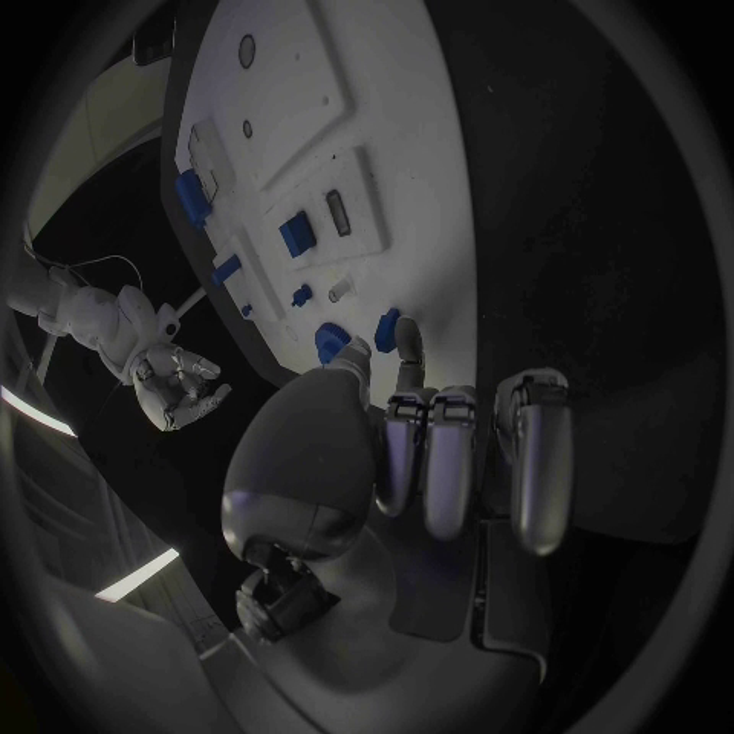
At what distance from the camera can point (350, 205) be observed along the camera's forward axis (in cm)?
11.2

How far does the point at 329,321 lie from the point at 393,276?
0.104 metres

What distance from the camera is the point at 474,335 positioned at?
130mm

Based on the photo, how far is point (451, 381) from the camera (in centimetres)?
16.7

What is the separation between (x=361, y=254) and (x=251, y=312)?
25.3 cm

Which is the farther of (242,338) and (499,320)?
(242,338)

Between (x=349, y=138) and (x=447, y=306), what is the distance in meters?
0.103

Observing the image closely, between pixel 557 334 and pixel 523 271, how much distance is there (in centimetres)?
4.1

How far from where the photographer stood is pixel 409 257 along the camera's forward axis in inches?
4.87

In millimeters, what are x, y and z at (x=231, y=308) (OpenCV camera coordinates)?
(-347, -120, 449)

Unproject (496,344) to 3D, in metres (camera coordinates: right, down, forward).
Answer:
(0.088, -0.013, 0.131)

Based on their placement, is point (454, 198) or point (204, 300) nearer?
point (454, 198)

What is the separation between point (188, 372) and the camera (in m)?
0.241

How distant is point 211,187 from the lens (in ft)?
0.492

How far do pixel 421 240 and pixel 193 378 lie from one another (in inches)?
13.14

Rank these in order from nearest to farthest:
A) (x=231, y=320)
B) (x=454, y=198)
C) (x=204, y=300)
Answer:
(x=454, y=198), (x=231, y=320), (x=204, y=300)

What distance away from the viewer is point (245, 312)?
28.9 centimetres

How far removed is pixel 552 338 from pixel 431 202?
0.100m

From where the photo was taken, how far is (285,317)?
0.276 m

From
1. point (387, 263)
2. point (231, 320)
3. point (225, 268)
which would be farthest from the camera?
point (231, 320)

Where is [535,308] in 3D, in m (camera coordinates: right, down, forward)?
(0.099, -0.029, 0.099)

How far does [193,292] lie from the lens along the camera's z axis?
0.925 metres
